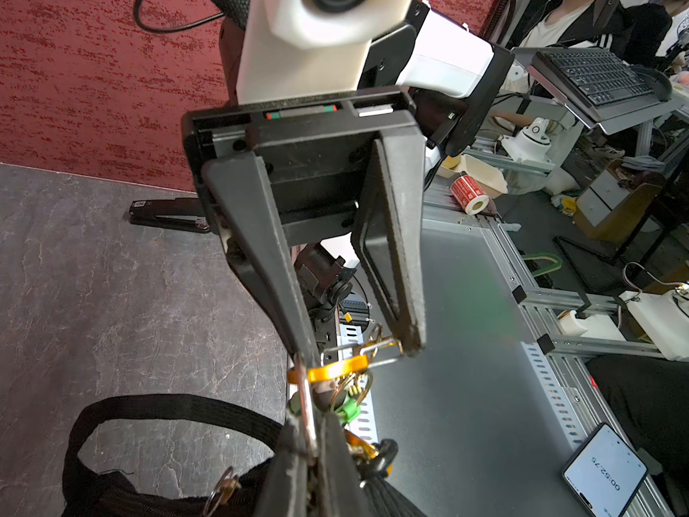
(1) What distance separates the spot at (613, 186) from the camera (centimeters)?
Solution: 255.9
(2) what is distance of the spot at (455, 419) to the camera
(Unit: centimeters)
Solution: 53.8
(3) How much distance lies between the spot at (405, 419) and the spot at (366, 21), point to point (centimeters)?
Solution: 52.5
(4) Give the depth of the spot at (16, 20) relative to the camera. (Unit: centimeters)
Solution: 46.8
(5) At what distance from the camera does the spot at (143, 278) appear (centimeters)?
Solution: 52.2
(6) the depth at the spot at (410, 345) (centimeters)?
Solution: 11.8
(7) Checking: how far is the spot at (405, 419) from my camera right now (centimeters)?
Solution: 51.4
